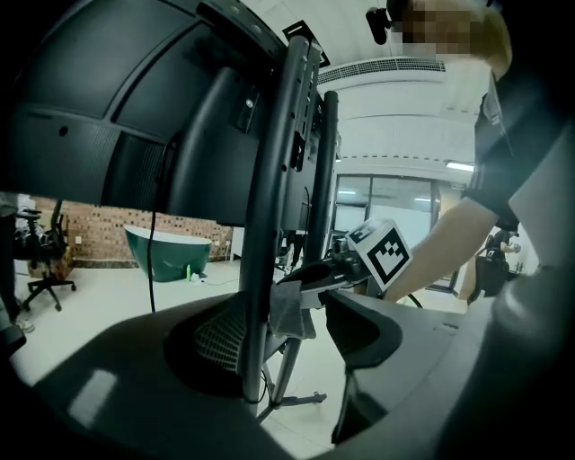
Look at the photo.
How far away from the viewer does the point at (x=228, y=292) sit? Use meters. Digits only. 1.598
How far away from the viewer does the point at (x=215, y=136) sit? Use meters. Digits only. 0.185
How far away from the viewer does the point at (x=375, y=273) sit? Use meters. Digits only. 0.138
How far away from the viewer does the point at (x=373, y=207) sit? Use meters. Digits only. 3.248
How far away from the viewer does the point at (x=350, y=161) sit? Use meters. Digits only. 3.251
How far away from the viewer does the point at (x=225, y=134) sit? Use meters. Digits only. 0.198
